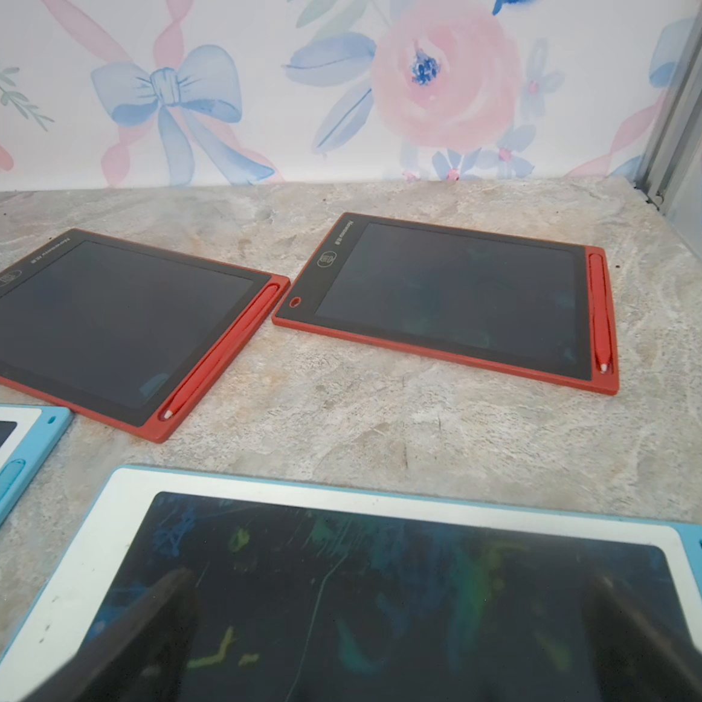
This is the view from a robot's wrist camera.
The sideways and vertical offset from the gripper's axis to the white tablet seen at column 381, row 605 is 1 cm left and 7 cm down.
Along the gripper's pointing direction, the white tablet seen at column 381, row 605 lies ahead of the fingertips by 5 cm.
